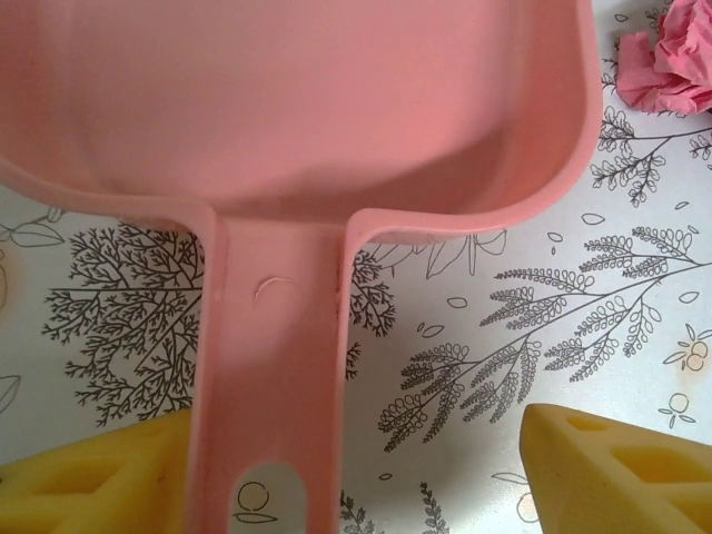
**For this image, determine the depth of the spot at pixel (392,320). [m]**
About 0.115 metres.

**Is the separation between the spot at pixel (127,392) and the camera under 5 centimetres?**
Nope.

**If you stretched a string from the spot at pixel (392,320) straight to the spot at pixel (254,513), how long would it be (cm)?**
About 5.9 centimetres.

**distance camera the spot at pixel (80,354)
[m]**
About 0.106 metres.

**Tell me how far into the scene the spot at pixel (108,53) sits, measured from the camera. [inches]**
About 4.5 inches.

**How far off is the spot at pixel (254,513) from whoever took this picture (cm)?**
About 10.7 centimetres.

